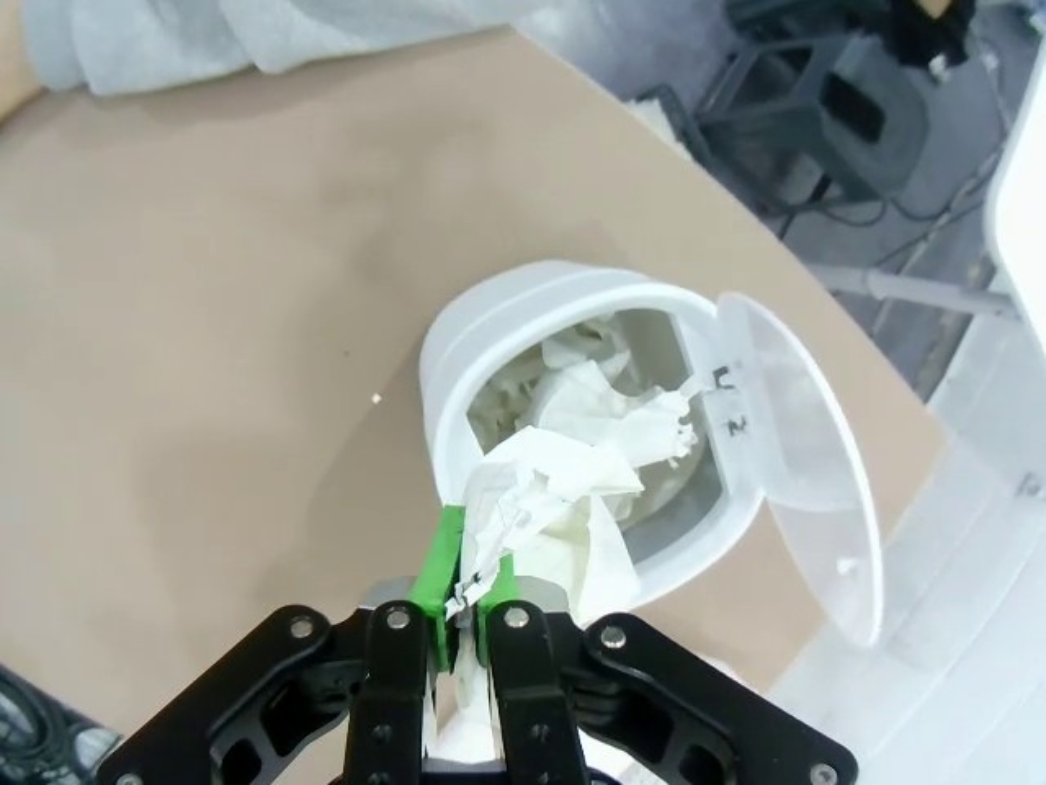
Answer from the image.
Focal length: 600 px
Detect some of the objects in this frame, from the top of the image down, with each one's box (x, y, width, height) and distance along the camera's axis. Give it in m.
gray plastic stool: [696, 36, 232, 177]; 0.826 m
white plastic trash bin: [420, 262, 463, 384]; 0.184 m

